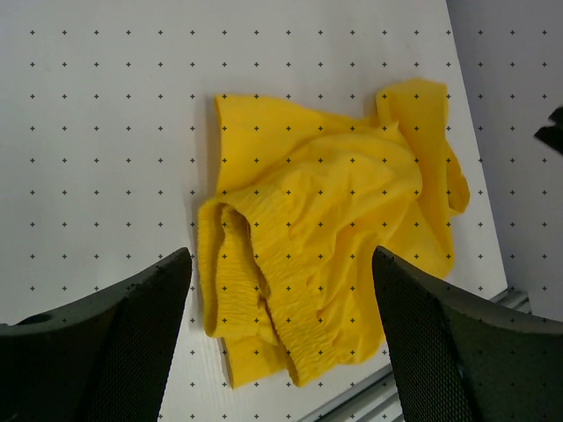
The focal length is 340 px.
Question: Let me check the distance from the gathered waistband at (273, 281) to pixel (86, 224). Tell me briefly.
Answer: ~6.5 in

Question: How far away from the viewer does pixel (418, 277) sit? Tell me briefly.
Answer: Looks like 4.2 in.

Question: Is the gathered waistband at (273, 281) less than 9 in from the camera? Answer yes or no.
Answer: no

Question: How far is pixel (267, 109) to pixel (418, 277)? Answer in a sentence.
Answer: My estimate is 11.3 in.

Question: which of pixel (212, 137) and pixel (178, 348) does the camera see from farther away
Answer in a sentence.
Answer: Pixel (212, 137) is further away.

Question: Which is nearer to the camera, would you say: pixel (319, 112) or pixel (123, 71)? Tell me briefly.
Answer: Should be pixel (123, 71).

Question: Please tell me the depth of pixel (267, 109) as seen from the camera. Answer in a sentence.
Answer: The camera is 14.0 in from pixel (267, 109).

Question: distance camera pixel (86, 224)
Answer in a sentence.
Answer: It's about 10.8 in away.

